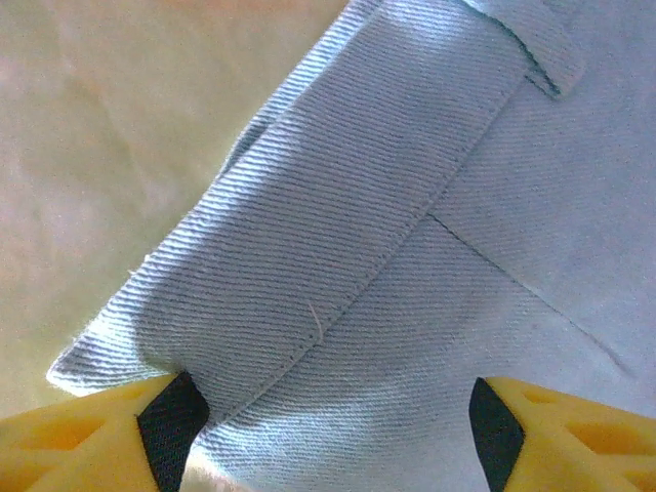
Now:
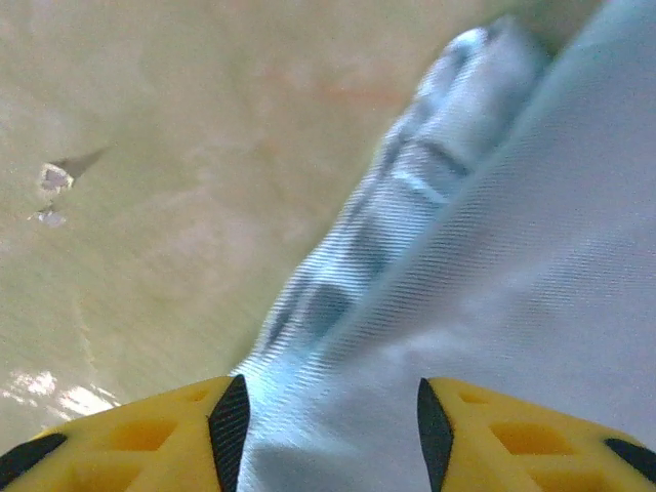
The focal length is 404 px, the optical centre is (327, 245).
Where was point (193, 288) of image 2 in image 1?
[11, 292]
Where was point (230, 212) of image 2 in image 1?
[46, 182]
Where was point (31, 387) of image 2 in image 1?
out of view
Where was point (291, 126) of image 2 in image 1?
[117, 54]
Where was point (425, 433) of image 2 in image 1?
on the gripper
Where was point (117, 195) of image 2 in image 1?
out of view
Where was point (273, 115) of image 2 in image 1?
[83, 40]
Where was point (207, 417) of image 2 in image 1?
on the gripper
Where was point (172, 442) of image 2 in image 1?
on the gripper
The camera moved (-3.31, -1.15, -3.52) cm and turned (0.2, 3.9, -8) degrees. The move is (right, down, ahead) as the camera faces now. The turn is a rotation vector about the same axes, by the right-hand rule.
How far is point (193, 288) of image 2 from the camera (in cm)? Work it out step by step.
Match in image 1: (11, 292)
Lens distortion: small
With the camera's turn undone = (11, 292) rotated by (-0.2, -3.9, 8) degrees = (-40, 247)
Disparity in x = -40 − 193 = -233 px
Pixels from centre = -40 − 327 = -367 px
Depth = (focal length × move right − pixels from centre × move ahead) ÷ disparity = (404 × (-3.31) − (-367) × (-3.52)) ÷ (-233) = (-1337.24 − 1291.84) ÷ (-233) = -2629.08 ÷ (-233) = 11.3 cm
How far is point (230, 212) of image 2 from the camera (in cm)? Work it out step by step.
Match in image 1: (46, 182)
Lens distortion: small
With the camera's turn undone = (46, 182) rotated by (-0.2, -3.9, 8) degrees = (16, 138)
Disparity in x = 16 − 230 = -214 px
Pixels from centre = 16 − 327 = -311 px
Depth = (focal length × move right − pixels from centre × move ahead) ÷ disparity = (404 × (-3.31) − (-311) × (-3.52)) ÷ (-214) = (-1337.24 − 1094.72) ÷ (-214) = -2431.96 ÷ (-214) = 11.4 cm
